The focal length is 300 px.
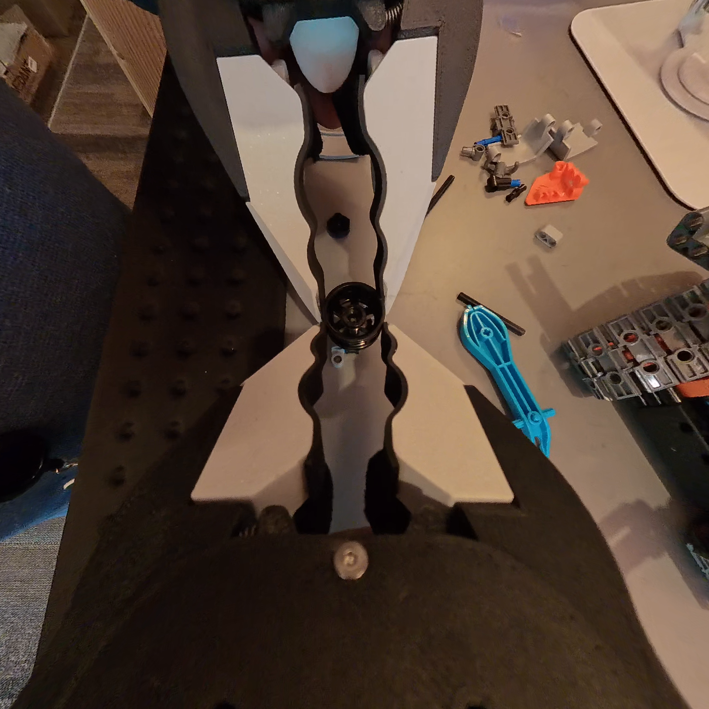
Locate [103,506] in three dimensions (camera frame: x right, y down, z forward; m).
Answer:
(-0.119, 0.072, 0.141)

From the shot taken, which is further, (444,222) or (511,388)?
(444,222)

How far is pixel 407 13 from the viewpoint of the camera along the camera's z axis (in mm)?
90

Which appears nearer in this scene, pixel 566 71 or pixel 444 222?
pixel 444 222

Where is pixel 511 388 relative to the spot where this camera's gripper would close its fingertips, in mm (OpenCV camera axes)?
(90, 34, 19)

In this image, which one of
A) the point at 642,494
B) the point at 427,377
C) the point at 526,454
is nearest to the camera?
the point at 526,454

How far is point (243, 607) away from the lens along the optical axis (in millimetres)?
44

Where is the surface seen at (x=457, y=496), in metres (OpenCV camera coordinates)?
(0.022, 0.030, 0.063)

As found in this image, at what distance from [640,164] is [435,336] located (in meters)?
0.219

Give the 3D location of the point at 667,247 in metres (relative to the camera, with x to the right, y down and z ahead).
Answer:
(0.221, -0.075, 0.210)

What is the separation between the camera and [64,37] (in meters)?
1.709

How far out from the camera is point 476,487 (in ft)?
0.213

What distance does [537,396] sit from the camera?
0.180m

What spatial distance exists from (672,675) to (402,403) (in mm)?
207

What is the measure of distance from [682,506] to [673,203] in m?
0.211

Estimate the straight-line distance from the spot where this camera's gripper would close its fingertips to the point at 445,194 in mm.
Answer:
140

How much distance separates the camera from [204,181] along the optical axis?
0.631 ft

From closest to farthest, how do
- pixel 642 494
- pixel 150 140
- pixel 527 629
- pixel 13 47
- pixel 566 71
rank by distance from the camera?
1. pixel 527 629
2. pixel 642 494
3. pixel 150 140
4. pixel 566 71
5. pixel 13 47

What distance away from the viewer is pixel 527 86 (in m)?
0.250

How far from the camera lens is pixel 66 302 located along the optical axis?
156mm

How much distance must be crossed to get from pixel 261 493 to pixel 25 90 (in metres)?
2.603

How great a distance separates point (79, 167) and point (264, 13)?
0.165 meters

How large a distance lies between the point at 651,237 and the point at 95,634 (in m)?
0.326

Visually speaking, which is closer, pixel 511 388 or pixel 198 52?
pixel 198 52

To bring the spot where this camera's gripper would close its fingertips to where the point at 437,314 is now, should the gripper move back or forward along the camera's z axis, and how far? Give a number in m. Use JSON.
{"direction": "forward", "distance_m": 0.041}

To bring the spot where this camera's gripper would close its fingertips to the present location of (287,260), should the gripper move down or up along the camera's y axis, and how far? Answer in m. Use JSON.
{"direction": "up", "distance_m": 0.026}

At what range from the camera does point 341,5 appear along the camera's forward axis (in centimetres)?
9.1
